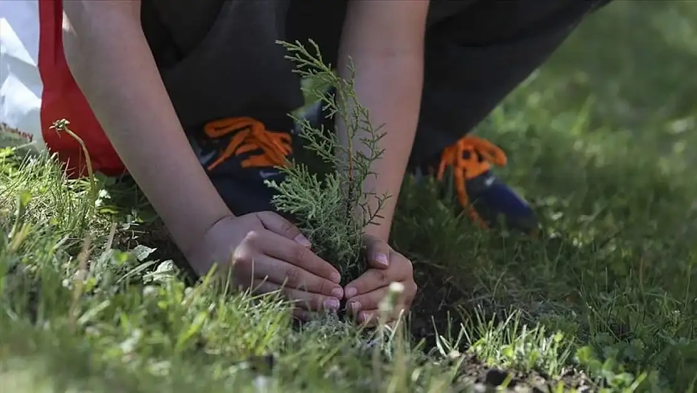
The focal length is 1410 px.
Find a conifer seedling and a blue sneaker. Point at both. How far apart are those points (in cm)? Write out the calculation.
Conifer seedling: at (346, 172), depth ~ 129.0 cm
Blue sneaker: at (485, 185), depth ~ 160.9 cm
Offset across the image ~ 15.7 cm
Depth offset = 160.9 - 129.0 = 31.9 cm
Distance = sqrt(offset across the image**2 + depth offset**2) = sqrt(15.7**2 + 31.9**2) = 35.6 cm
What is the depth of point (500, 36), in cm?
159.7
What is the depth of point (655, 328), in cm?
126.6
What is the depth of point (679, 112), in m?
2.064
